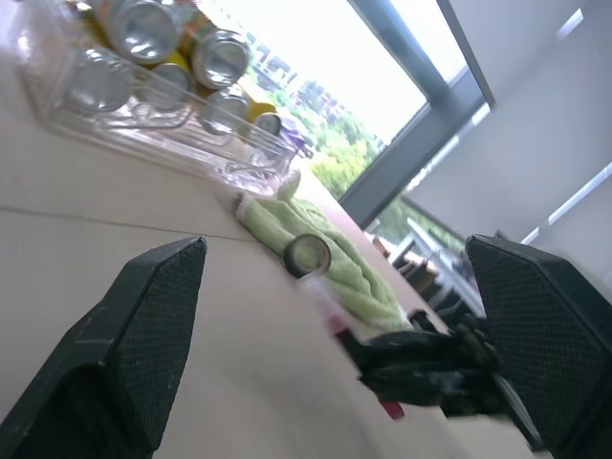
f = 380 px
(1) Which of pixel column 406, row 295 and pixel column 127, row 21 is at the greater distance from the camera?
Solution: Pixel column 406, row 295.
(2) Which of pixel column 534, row 288 and pixel column 41, row 62 is at the greater distance from the camera?
Solution: Pixel column 41, row 62.
(3) Which of pixel column 582, row 364 and pixel column 390, row 403 is at the greater distance from the camera?
Solution: Pixel column 390, row 403.
(4) Depth of pixel column 19, row 30 from the viewer? (in millimeters) Roughly is fine.
Solution: Around 330 millimetres.
(5) Distance, pixel column 127, row 21 to pixel column 582, row 364? (in millimeters) Roughly is fine.
Solution: Around 343 millimetres.
(6) How far are pixel column 19, row 30 and pixel column 41, row 62 from each other? (in millimeters) Roughly is fine.
Solution: Around 52 millimetres.
